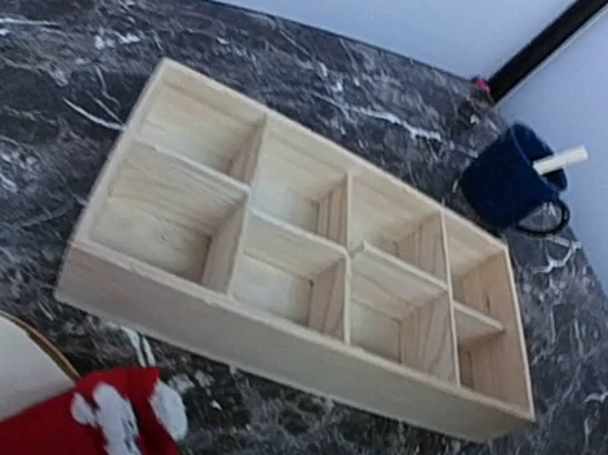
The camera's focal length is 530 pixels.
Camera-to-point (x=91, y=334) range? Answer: About 0.254 m.
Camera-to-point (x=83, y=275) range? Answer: About 0.234 m.
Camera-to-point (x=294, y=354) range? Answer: About 0.270 m.
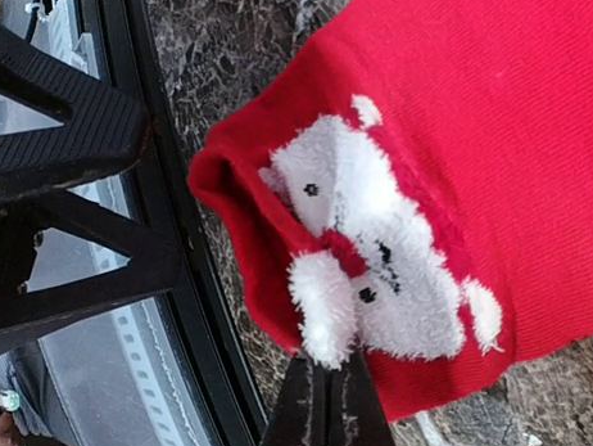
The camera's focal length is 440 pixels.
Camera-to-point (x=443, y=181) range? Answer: About 0.080 m.
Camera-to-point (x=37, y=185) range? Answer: About 0.073 m.
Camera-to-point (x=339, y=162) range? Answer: About 0.091 m.
